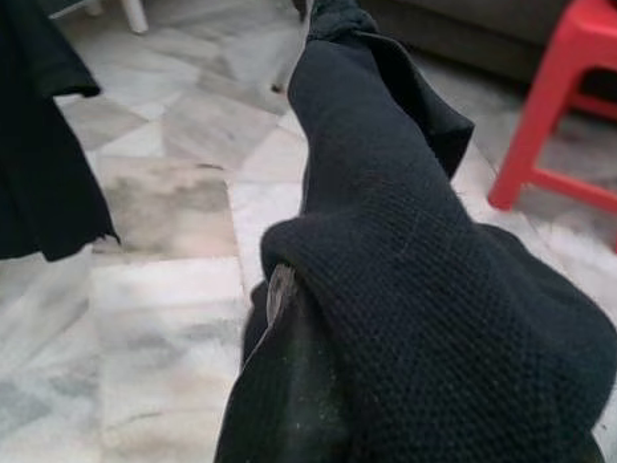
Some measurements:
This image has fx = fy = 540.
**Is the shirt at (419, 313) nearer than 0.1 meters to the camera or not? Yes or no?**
Yes

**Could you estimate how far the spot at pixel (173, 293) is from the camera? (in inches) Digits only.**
42.0

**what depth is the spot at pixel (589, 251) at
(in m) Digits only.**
1.103

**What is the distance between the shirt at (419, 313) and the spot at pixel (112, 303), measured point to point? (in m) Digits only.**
1.085

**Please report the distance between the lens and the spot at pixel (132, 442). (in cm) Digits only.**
88.7

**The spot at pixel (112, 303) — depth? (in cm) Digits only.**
106.3

